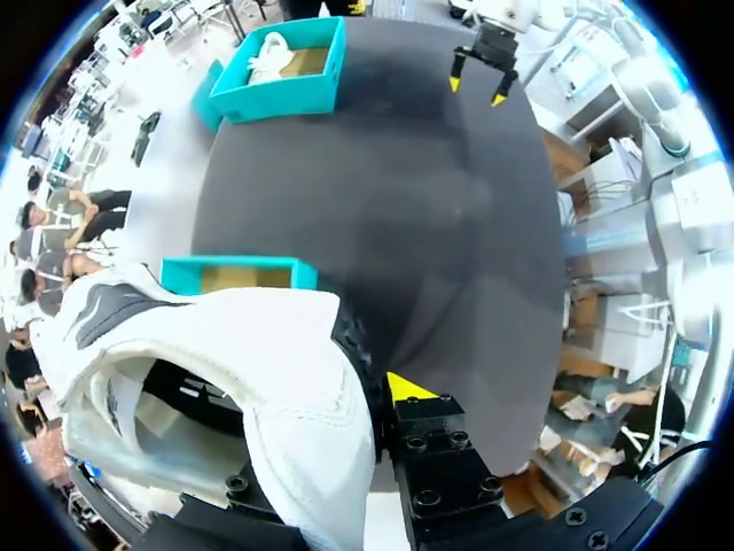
<question>I want the depth gap: how far behind the spot at [536, 294] is the spot at [574, 262]? Answer in a sentence.</question>
<answer>I'd say 21.7 cm.</answer>
<question>Looking at this photo, what's the depth of the spot at [315, 284]? Tell me briefly.</question>
<answer>Close to 48.3 cm.</answer>
<question>How far would I have to move to get from the spot at [315, 284] to the spot at [500, 369] in a straight line? Tell me briefly.</question>
<answer>Approximately 47.0 cm.</answer>
<question>the depth at the spot at [295, 201]? Tell me briefly.</question>
<answer>Close to 49.8 cm.</answer>
<question>how about the spot at [500, 369], is it farther than 21 cm from the camera
Write 1 for yes and 0 for no.</question>
<answer>1</answer>
<question>what's the real distance the spot at [574, 262] to the spot at [536, 294]
Tell me briefly.</question>
<answer>Around 48.7 cm, point to point.</answer>
